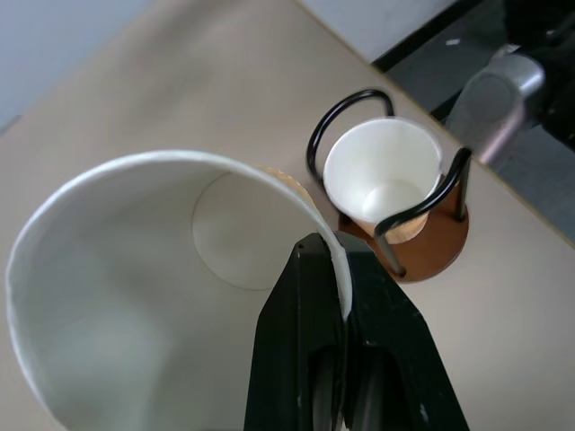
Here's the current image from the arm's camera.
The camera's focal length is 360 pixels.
Prompt: Tell me if the point at x=529, y=109 is nearer to the camera than 520 mm.
Response: yes

Prompt: Tell me if the point at x=275, y=291 is nearer to the camera than 30 mm.
Response: no

Prompt: Tell me if the point at x=424, y=139 is nearer to the camera than 300 mm.
Response: yes

Prompt: Tell me if the point at x=270, y=330 is nearer to the camera than 120 mm.
Response: yes

Prompt: Tell me if the point at x=561, y=252 is nearer to the camera than 400 mm.
Response: yes

Prompt: Tell me if the point at x=41, y=379 is nearer to the camera than 30 mm.
Response: no

Prompt: The point at x=424, y=139 to the point at x=529, y=109, how far? Reply in plain English.
Response: About 242 mm, straight-line.

Prompt: What is the distance between the point at x=561, y=252 and the point at x=41, y=379, measured point to point? Reply in plain English.
Response: Roughly 313 mm.

